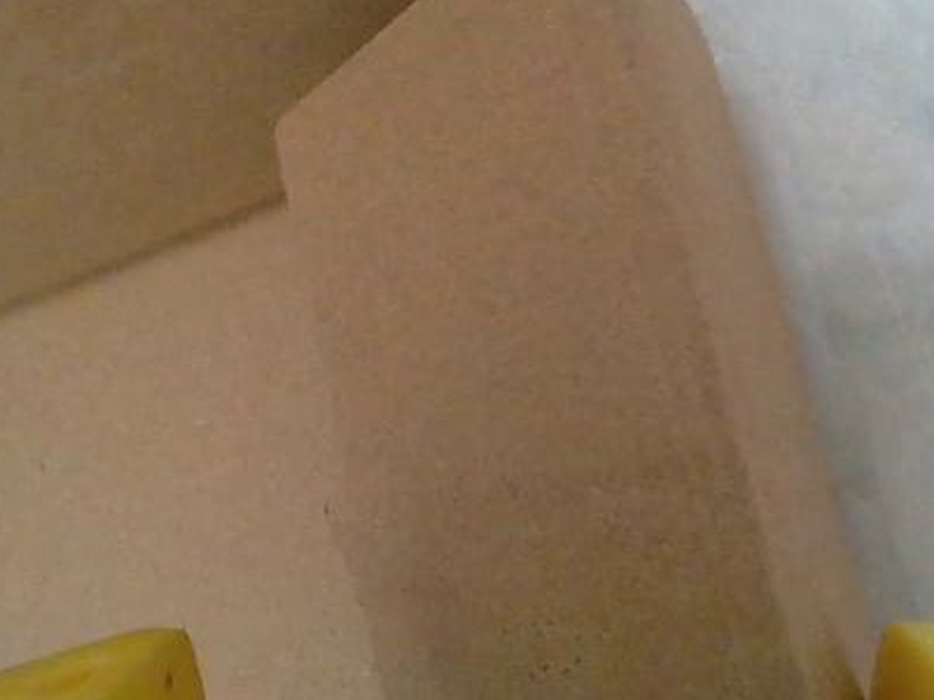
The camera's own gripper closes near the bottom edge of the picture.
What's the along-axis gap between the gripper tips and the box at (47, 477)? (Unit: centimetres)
9.4
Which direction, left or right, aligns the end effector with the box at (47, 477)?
left
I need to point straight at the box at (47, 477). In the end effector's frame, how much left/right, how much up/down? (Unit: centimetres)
10.3 to the left; 4.3 down
